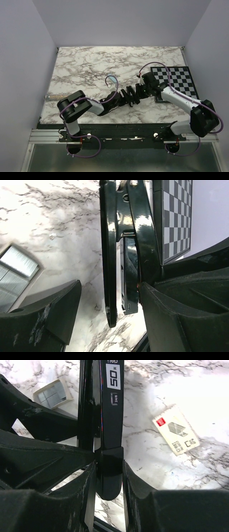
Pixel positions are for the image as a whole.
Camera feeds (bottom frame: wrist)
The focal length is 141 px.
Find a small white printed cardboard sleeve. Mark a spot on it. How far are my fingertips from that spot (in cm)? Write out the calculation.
Where the fingertips would meet: pixel (109, 465), depth: about 14.9 cm
Small white printed cardboard sleeve: pixel (175, 430), depth: about 16.1 cm
Forward = object depth - fingertip depth = 16.1 - 14.9 = 1.2 cm
Right of the fingertips: about 7.6 cm
Down from the fingertips: about -3.9 cm
Distance = sqrt(forward^2 + right^2 + down^2) = sqrt(1.2^2 + 7.6^2 + (-3.9)^2) = 8.6 cm
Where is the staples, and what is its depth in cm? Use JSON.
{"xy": [50, 395], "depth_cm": 20.8}
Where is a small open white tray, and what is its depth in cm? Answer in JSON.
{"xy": [66, 388], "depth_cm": 19.6}
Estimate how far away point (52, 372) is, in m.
0.201
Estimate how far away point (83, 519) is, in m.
0.079
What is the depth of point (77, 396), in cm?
20.2
